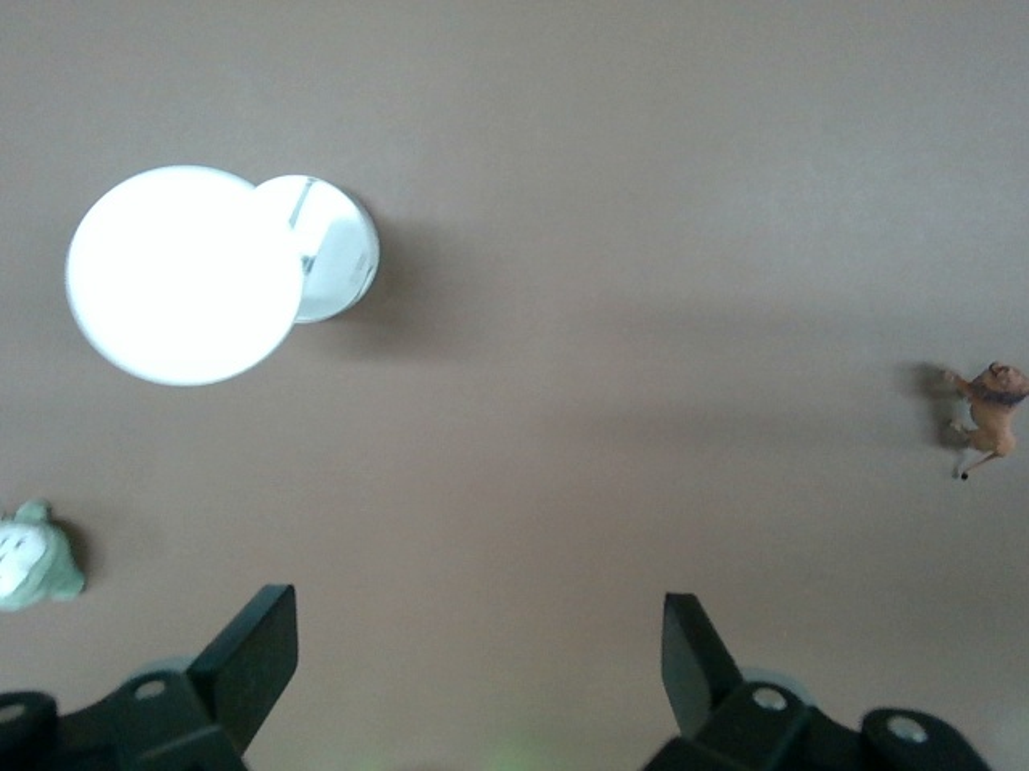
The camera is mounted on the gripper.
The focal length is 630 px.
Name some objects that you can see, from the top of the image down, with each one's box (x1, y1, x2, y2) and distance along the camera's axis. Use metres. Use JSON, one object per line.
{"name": "white round lamp", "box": [66, 165, 379, 386], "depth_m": 0.329}
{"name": "brown lion figurine", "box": [944, 361, 1029, 480], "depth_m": 0.531}
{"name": "green plush toy", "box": [0, 498, 85, 610], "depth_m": 0.550}

